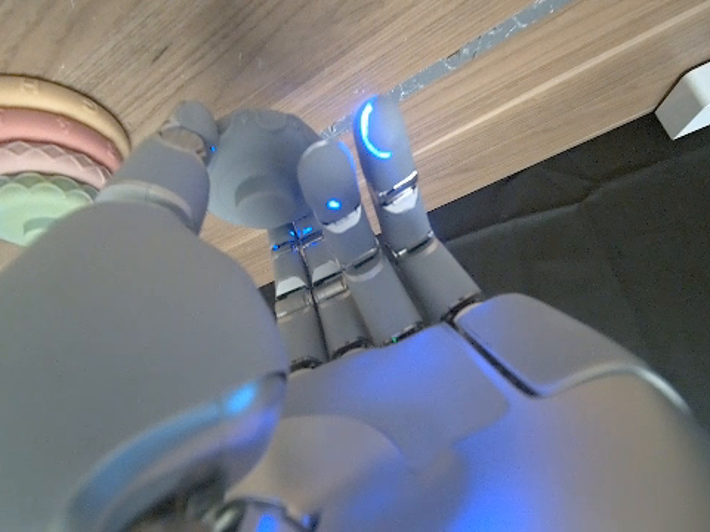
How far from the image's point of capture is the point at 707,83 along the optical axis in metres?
0.374

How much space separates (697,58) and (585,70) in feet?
0.481

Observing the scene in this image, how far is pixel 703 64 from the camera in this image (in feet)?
1.256

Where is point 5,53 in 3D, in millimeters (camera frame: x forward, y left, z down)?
(176, 191, -106)

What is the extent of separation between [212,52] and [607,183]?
48.8 cm

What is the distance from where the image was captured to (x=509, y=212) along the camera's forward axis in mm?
486

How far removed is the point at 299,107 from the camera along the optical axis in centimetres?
26.9

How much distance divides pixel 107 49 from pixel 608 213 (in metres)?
0.538

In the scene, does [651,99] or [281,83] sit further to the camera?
[651,99]

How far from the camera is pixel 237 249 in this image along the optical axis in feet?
1.476

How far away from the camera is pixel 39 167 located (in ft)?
0.601

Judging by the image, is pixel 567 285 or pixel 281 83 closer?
pixel 281 83

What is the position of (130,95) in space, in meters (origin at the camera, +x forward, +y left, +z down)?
(0.217, 0.150, -0.104)

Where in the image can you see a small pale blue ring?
(259, 166)

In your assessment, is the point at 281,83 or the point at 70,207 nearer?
the point at 70,207

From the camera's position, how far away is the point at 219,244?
0.429 meters

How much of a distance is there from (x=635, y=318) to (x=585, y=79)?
256mm

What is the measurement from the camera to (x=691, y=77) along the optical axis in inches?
14.98
